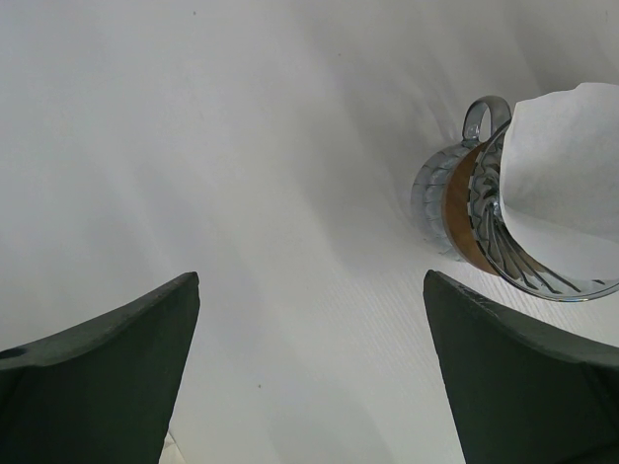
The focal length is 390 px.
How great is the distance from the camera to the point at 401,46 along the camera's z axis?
1.222 ft

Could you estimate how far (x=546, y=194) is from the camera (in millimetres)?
250

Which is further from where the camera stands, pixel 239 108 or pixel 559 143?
pixel 239 108

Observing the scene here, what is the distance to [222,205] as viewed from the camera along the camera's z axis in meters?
0.379

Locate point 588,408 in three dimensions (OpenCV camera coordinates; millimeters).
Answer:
(44, 28, 60)

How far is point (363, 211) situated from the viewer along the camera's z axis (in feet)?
1.224

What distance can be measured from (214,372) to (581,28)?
19.21 inches

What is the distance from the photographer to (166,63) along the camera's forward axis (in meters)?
0.383

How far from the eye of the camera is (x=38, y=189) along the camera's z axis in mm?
387

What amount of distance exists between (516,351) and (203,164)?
1.136 ft

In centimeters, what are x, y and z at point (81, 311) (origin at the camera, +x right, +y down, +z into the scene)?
(-22.7, 7.9, 38.4)

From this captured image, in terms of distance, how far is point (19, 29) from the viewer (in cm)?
39.0

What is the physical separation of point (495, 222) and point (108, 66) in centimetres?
38.6

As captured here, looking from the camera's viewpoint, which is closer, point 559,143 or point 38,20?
point 559,143

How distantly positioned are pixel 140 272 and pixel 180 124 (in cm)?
15.1

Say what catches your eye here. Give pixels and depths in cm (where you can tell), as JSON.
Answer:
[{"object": "filter", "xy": [574, 161], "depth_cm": 22.4}, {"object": "ribbed glass dripper", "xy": [485, 215]}]

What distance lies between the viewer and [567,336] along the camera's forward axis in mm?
83
